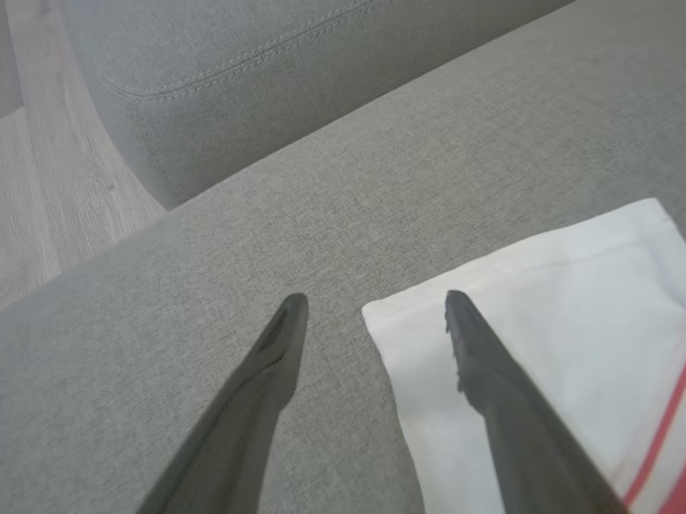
Prompt: How far is the surface at (666, 201) from where the picture was taken?
Response: The range from the camera to the surface at (666, 201) is 14.6 cm.

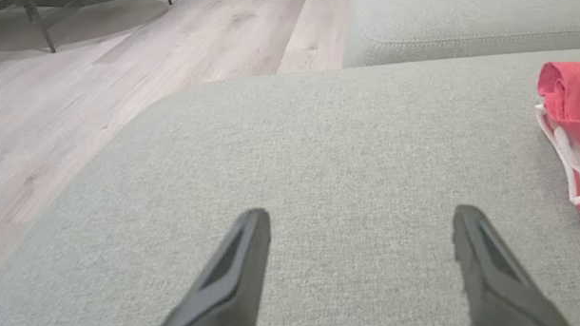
Prompt: How far is the surface at (49, 107) from where the picture was taken?
Response: The range from the camera to the surface at (49, 107) is 153.7 cm.

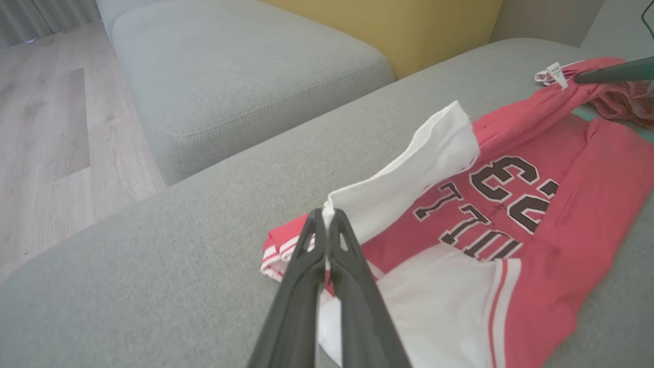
Prompt: How far is the surface at (427, 249) from where the picture was taken?
Response: The range from the camera to the surface at (427, 249) is 22.4 cm.

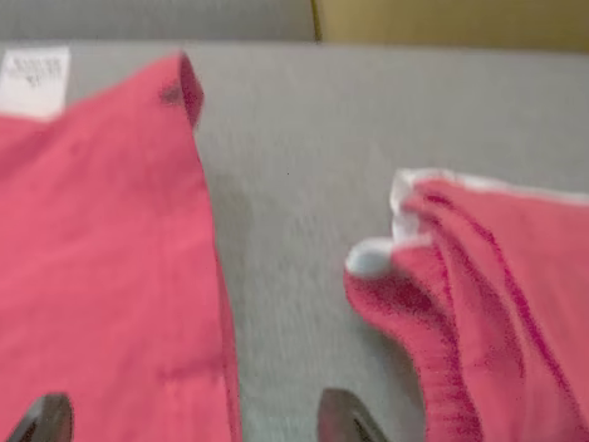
Prompt: How far is the surface at (64, 312) from where the picture was taken?
Response: The range from the camera to the surface at (64, 312) is 16.9 cm.

